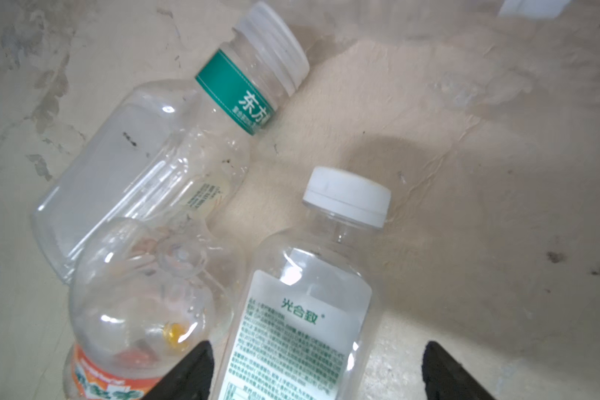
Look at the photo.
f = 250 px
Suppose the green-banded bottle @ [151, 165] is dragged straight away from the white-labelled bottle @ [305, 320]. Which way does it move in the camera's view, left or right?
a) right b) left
b
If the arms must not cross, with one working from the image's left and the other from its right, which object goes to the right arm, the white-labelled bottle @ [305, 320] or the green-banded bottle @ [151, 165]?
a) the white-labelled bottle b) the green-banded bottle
a
